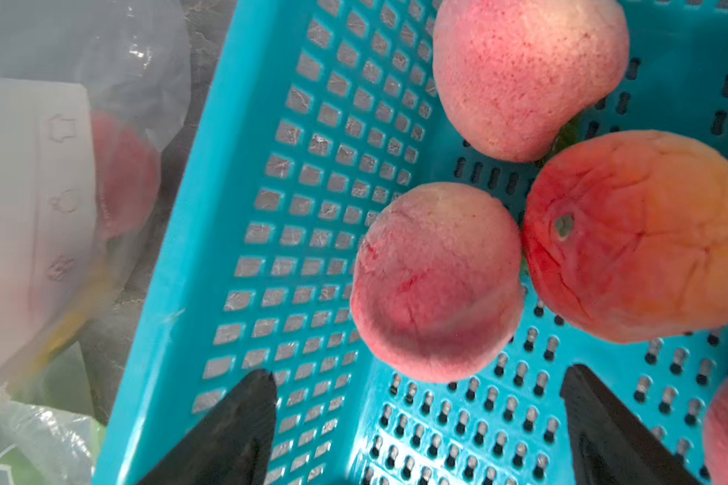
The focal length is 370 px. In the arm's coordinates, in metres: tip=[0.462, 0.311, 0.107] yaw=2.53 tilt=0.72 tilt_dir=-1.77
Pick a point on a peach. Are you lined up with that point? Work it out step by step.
Peach: pixel (437, 282)
Going straight down, the gripper lands at: (446, 373)
Gap right in the image ≈ 0.000 m
Gap up in the image ≈ 0.027 m
Image right, in the arm's axes = (cos(yaw), sin(yaw)) = (cos(2.53), sin(2.53)) = (-0.819, 0.574)
Image up, in the arm's axes = (-sin(yaw), cos(yaw)) = (-0.574, -0.819)
Move = gap right × image right + gap up × image up = 0.000 × (-0.819, 0.574) + 0.027 × (-0.574, -0.819) = (-0.015, -0.022) m
Goal = tip + move = (0.462, 0.311) + (-0.015, -0.022) = (0.447, 0.289) m
Distance to move = √((-0.015)² + (-0.022)²) = 0.027 m
Lined up (within 0.02 m)? 0.027 ≥ 0.02, so no
